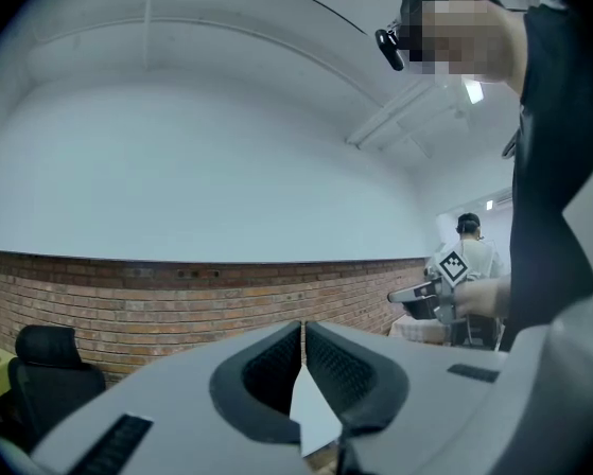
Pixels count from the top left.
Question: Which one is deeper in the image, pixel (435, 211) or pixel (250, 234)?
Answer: Farther: pixel (435, 211)

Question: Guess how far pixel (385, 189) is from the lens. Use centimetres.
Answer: Pixel (385, 189) sits about 190.1 cm away.

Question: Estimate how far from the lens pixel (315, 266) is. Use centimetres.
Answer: Close to 119.4 cm.

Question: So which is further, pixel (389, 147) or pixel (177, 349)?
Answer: Pixel (389, 147) is deeper.

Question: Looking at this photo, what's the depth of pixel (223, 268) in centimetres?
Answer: Pixel (223, 268) sits about 87.2 cm away.

